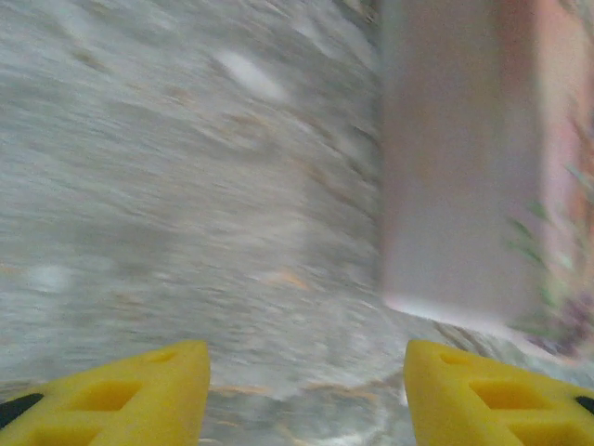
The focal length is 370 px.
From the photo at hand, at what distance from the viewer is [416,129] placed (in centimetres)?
16.4

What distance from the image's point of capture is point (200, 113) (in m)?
0.153

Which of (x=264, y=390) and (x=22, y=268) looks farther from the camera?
(x=264, y=390)

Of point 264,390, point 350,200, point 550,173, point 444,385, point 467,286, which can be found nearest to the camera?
point 444,385

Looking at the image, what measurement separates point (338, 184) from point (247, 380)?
9.9cm

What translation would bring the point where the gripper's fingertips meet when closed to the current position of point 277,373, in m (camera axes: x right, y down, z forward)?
(-0.012, 0.031, 0.069)

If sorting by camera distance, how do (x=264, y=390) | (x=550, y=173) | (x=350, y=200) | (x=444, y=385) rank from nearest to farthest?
(x=444, y=385), (x=550, y=173), (x=264, y=390), (x=350, y=200)

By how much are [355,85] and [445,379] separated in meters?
0.154

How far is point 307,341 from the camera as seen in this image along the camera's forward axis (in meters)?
0.168

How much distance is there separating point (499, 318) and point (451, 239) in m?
0.034

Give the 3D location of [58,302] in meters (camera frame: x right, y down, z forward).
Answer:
(-0.087, 0.028, 0.129)

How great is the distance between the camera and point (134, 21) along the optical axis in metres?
0.143

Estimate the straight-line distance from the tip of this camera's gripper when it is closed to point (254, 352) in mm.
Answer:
71

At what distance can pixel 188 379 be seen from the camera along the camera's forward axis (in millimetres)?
80

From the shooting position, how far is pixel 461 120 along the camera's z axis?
0.139 metres

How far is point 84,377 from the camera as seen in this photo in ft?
0.233

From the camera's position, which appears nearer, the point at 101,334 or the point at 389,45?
the point at 101,334

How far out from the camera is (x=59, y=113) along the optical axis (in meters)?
0.131

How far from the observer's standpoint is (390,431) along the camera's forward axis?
0.609 feet

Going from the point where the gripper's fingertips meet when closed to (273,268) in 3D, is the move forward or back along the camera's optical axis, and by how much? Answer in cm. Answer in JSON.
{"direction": "forward", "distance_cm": 7.0}

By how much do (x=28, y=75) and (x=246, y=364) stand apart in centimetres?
13.8

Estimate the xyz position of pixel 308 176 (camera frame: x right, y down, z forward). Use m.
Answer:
(0.003, -0.022, 0.172)

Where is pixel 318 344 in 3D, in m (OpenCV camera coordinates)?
(0.008, 0.057, 0.171)

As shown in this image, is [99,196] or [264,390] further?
[264,390]

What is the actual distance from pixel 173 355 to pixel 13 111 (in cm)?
10.9

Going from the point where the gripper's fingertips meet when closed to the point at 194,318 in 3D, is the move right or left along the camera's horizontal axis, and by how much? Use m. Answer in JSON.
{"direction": "left", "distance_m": 0.045}

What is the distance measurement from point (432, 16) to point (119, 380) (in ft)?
0.573
